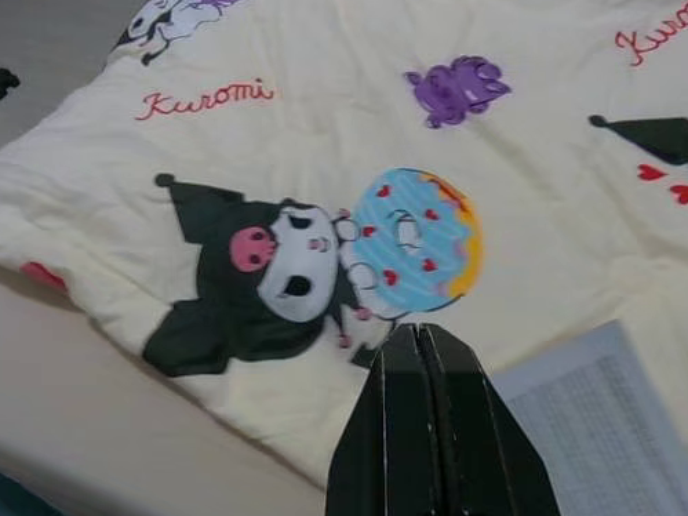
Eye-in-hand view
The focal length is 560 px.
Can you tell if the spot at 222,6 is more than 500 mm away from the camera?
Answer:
yes
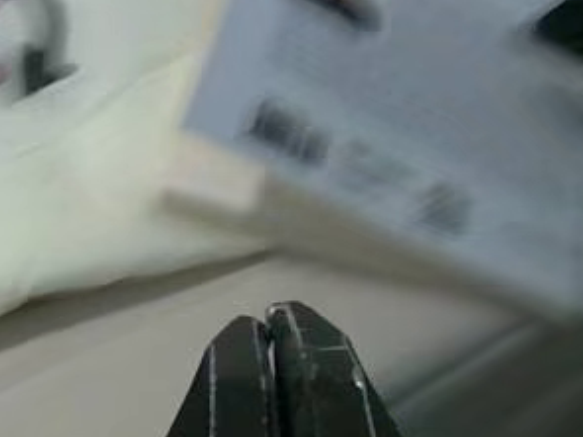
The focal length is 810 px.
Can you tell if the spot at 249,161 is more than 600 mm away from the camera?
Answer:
no
